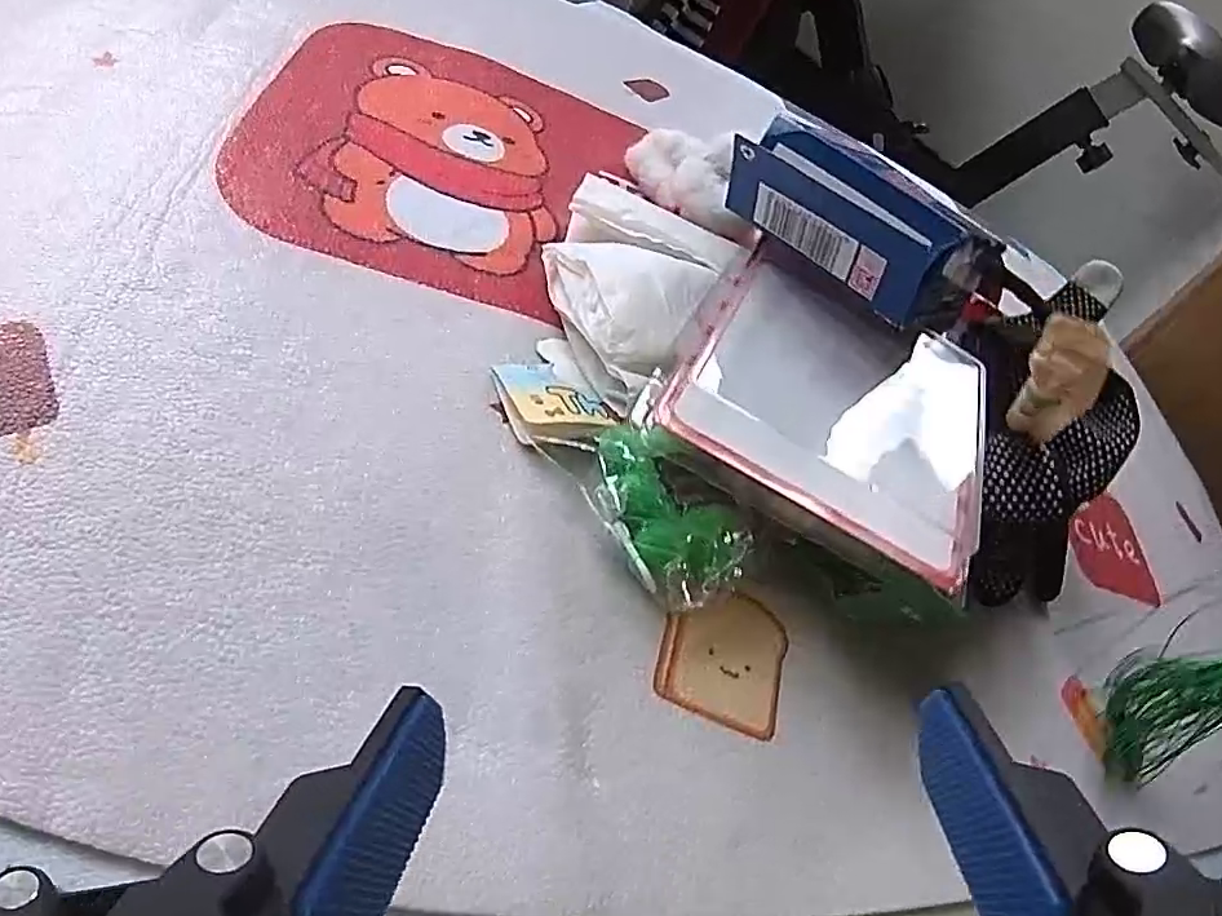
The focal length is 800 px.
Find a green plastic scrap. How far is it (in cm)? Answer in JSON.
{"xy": [671, 517], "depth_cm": 20.7}
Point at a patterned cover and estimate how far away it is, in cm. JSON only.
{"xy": [38, 271], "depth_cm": 15.9}
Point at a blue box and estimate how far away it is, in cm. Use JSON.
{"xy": [851, 220], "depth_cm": 23.9}
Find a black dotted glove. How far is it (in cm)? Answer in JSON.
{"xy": [1058, 465], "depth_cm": 26.2}
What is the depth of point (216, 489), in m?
0.16
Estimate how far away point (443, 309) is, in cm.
23.2
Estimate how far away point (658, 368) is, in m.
0.23
